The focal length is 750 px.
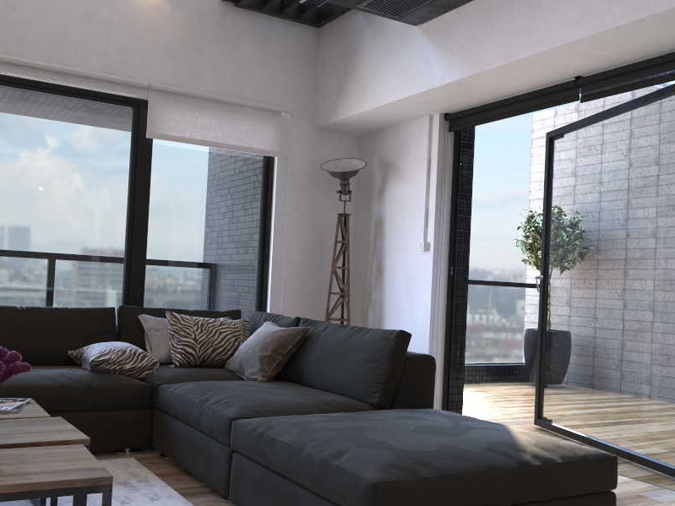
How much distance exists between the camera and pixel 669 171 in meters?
3.98

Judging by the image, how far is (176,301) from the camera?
512 cm

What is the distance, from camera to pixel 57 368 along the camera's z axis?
387cm

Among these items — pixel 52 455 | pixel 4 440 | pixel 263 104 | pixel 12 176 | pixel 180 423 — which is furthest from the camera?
pixel 263 104

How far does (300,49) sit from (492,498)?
409cm

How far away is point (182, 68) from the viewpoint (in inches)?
200

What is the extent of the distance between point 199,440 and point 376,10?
2.59 metres

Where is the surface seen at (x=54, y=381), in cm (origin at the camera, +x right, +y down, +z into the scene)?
(-133, 61, 354)

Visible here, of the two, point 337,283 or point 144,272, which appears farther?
point 337,283

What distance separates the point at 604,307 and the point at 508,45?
5.58ft

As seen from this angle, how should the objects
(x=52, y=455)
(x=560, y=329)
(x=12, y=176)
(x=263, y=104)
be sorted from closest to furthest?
(x=52, y=455) → (x=12, y=176) → (x=560, y=329) → (x=263, y=104)

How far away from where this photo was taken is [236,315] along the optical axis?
475 centimetres

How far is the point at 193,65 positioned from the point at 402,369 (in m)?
2.86

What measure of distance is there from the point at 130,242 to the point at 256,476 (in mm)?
2705

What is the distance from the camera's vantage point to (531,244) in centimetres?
773

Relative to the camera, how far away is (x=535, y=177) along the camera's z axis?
8.56 metres

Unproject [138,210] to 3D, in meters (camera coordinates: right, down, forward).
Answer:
(-1.31, -0.28, 4.97)

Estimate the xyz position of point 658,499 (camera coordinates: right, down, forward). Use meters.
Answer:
(1.41, 1.09, 3.25)

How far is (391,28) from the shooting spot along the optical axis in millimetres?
4781

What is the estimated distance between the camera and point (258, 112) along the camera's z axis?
5.36m

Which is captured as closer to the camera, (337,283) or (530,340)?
(337,283)

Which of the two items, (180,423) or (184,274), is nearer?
(180,423)

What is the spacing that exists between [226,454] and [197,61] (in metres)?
3.12
